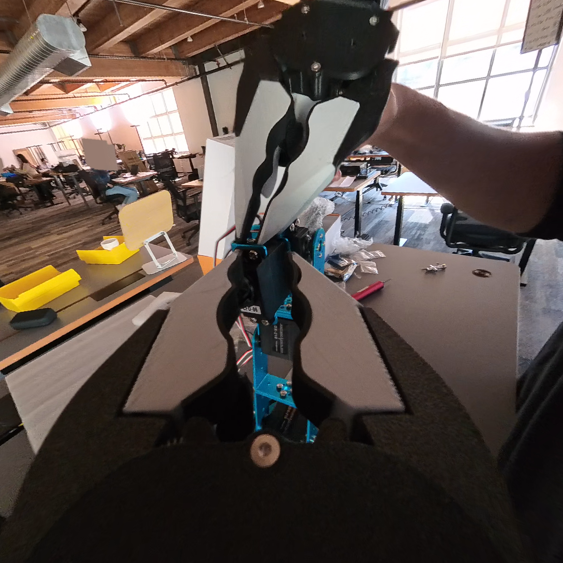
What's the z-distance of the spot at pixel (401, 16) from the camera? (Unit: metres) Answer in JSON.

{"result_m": 4.794}

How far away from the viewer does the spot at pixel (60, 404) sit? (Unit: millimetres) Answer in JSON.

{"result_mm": 421}

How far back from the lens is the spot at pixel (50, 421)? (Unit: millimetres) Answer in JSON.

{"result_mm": 397}

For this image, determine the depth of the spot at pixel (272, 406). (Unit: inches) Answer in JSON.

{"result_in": 11.0}

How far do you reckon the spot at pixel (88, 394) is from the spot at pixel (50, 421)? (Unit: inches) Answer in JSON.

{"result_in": 19.6}

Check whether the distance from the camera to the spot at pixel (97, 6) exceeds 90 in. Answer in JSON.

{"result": true}

